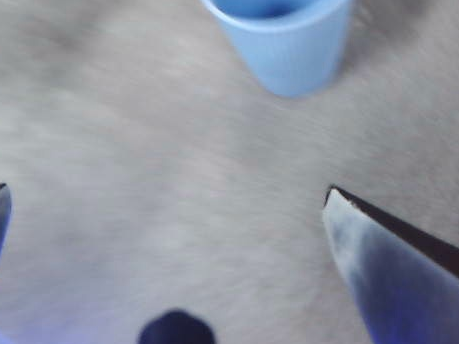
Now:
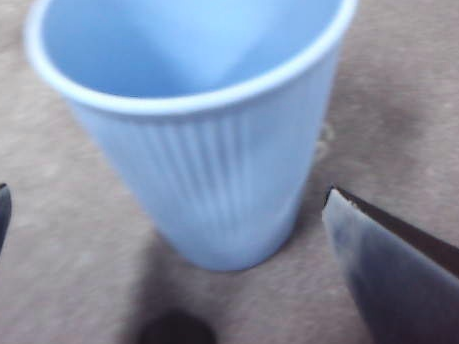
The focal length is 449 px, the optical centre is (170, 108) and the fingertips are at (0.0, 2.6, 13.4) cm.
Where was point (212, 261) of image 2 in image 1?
[282, 92]
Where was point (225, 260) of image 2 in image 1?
[289, 92]
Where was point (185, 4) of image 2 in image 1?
out of view
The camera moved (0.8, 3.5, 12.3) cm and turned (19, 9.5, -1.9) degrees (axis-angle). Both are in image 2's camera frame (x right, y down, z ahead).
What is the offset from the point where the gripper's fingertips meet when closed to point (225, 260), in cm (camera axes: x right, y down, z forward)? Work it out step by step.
Same point in image 1: (289, 92)
Lens distortion: small, but the shift is too small to rely on once the turn is undone
Depth: about 15.8 cm
Right of the camera = (x - centre x) * depth / focal length = (225 - 170) * 15.8 / 449 = 1.9 cm
Down from the camera = (y - centre y) * depth / focal length = (260 - 108) * 15.8 / 449 = 5.3 cm
From the fingertips = (right, down, depth) - fingertips = (1.9, 5.3, 15.8) - (0.0, 2.6, 13.4) = (1.9, 2.7, 2.4) cm
If I closed now, would that point be between the fingertips? no
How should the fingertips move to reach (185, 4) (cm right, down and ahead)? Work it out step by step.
Same point in image 1: out of view, so can't triangulate
Depth: about 14.2 cm
Right of the camera = (x - centre x) * depth / focal length = (185 - 170) * 14.2 / 449 = 0.5 cm
Down from the camera = (y - centre y) * depth / focal length = (4 - 108) * 14.2 / 449 = -3.3 cm
From the fingertips = (right, down, depth) - fingertips = (0.5, -3.3, 14.2) - (0.0, 2.6, 13.4) = (0.5, -5.9, 0.8) cm
If I closed now, would that point be between the fingertips? no
